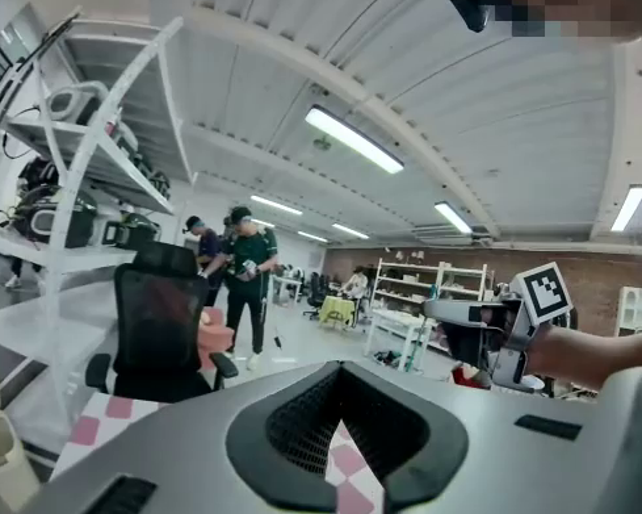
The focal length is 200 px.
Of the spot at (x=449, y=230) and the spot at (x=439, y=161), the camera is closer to the spot at (x=439, y=161).
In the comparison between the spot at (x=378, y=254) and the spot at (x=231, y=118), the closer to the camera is the spot at (x=231, y=118).
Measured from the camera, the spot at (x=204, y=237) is two hundred fifty-one centimetres away.
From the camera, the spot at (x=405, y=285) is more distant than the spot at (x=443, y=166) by two hundred eighty-eight centimetres.
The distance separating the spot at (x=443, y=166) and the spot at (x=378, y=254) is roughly three hundred seventy centimetres.
